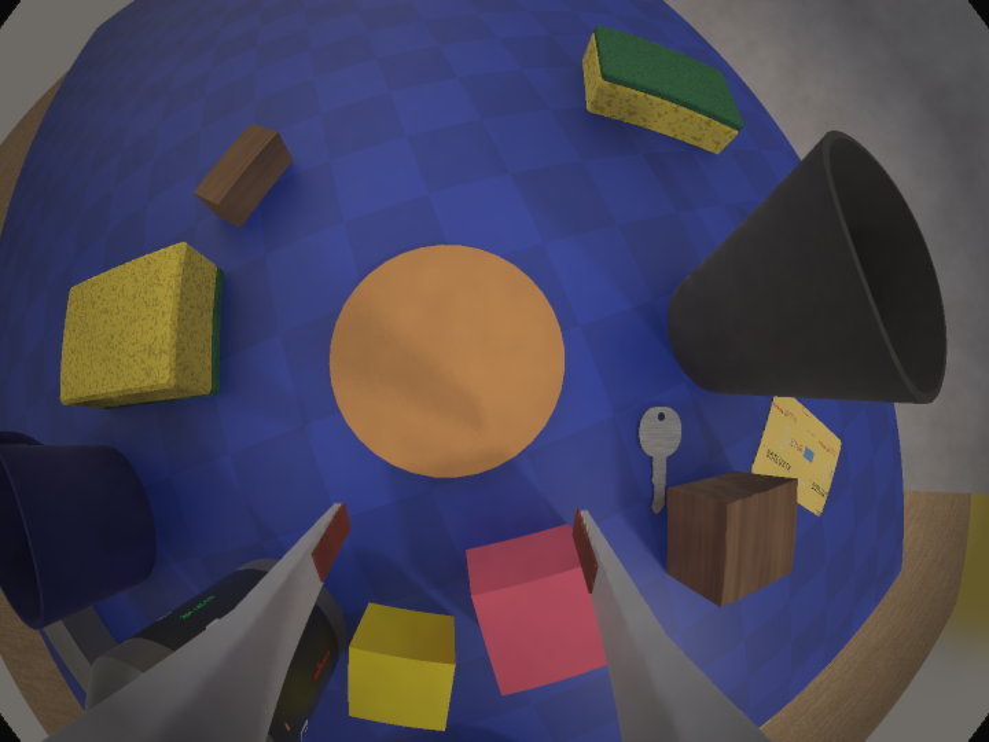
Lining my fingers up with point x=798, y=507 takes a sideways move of 20 cm right.
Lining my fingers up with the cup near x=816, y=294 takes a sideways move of 10 cm right.
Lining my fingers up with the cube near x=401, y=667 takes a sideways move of 2 cm left.
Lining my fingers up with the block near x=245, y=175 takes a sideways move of 11 cm left.
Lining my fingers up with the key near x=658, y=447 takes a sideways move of 9 cm right.
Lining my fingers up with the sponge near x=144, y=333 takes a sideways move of 13 cm left.
